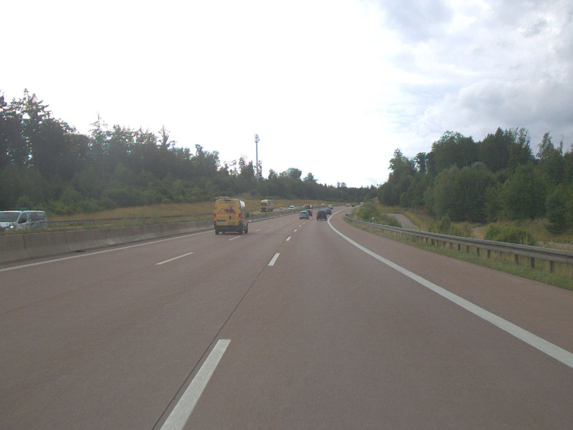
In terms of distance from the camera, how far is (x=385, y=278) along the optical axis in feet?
49.3

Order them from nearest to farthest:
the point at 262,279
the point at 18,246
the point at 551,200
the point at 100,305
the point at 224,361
the point at 224,361 → the point at 100,305 → the point at 262,279 → the point at 18,246 → the point at 551,200

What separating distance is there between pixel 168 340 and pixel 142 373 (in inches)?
61.0

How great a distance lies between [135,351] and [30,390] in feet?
5.28

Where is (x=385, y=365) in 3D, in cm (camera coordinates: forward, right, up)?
(624, 102, -148)

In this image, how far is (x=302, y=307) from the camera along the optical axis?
1018cm

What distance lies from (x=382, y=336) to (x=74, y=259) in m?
15.7

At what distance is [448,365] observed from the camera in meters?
6.29

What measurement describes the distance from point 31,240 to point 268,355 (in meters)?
16.9

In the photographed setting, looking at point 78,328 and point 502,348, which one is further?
point 78,328

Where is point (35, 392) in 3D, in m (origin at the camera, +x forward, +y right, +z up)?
(5.46, -2.19, -1.48)

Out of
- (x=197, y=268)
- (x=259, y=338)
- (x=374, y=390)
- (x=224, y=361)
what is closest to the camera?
(x=374, y=390)

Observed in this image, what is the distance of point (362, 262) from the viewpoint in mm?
20234

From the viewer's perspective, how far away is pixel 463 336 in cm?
772

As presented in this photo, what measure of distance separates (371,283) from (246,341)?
682cm

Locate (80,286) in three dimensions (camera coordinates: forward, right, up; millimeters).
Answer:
(13294, -4393, -1462)

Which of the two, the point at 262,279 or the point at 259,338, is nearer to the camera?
the point at 259,338

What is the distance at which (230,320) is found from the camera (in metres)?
9.02

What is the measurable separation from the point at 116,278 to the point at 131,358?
881 centimetres

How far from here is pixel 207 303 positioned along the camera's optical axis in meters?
10.8

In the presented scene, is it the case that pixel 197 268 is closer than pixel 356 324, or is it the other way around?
pixel 356 324

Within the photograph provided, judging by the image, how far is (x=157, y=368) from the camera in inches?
244

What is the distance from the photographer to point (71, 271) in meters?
16.8
